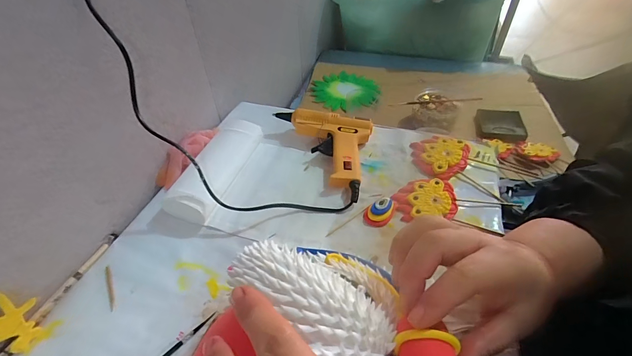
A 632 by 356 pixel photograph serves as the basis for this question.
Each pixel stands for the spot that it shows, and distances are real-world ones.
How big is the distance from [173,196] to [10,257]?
144 mm

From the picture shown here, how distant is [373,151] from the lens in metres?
0.46

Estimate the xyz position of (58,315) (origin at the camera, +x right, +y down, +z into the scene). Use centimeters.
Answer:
(-24.8, 13.2, 30.9)

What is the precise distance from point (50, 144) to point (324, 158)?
0.30 metres

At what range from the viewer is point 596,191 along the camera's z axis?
277 mm

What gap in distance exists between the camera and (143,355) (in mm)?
286

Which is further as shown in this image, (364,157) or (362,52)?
(362,52)

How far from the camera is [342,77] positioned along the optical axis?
2.943 ft

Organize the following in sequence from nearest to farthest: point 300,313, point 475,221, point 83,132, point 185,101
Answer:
point 300,313 → point 83,132 → point 475,221 → point 185,101

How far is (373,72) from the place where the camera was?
0.92 m

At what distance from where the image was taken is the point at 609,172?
289mm

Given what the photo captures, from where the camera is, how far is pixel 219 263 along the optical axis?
0.35m

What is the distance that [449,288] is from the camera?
18.0cm

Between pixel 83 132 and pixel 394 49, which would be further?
pixel 394 49

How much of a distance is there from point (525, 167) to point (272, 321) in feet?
2.20

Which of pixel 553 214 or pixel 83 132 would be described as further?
pixel 83 132

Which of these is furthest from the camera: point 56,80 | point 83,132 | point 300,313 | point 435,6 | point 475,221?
point 435,6

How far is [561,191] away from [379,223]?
177mm

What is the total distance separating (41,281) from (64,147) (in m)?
0.13

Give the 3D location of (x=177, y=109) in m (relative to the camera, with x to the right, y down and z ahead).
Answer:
(-0.190, -0.094, 0.441)

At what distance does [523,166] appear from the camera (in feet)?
2.11

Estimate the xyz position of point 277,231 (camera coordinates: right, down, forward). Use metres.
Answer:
(-0.046, 0.063, 0.378)

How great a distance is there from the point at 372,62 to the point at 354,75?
254mm
